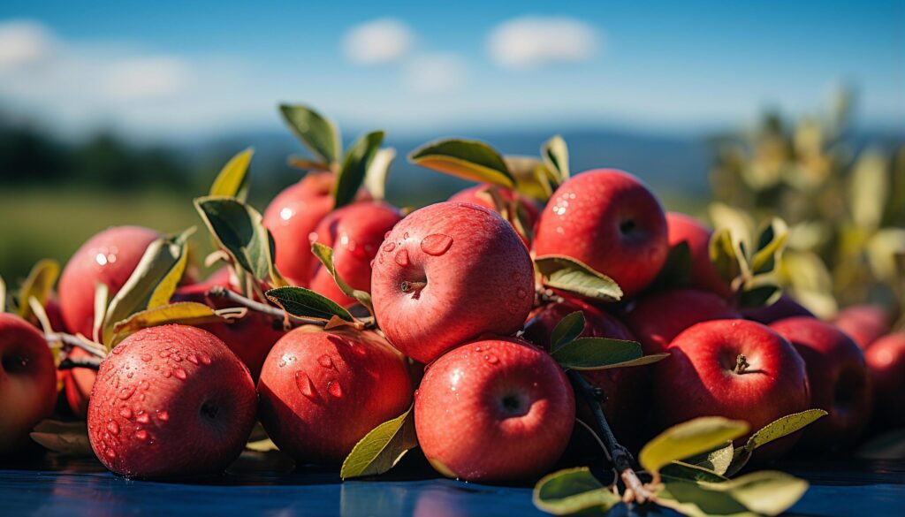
Input: Find the depth of the apple stem at (611, 442).
Options: 38.3cm | 56.3cm | 121.2cm | 82.6cm
Output: 56.3cm
Input: Find the depth of the red apple at (171, 405).
Options: 80.8cm | 56.7cm | 27.9cm | 39.8cm
Output: 56.7cm
Input: Find the depth of the leaf with pale edge at (174, 316).
Options: 62.6cm | 112.3cm
Output: 62.6cm
Input: Find the depth of the yellow-green leaf at (688, 440).
Options: 86.0cm | 48.6cm
Output: 48.6cm
Input: Find the depth of the surface at (791, 374).
Options: 61.3cm | 38.6cm | 97.2cm
Output: 61.3cm
Input: Find the depth of the surface at (317, 199).
Options: 74.6cm | 149.7cm
Output: 74.6cm
Input: Estimate depth: the surface at (704, 303).
Options: 37.1cm | 66.5cm | 20.7cm
Output: 66.5cm
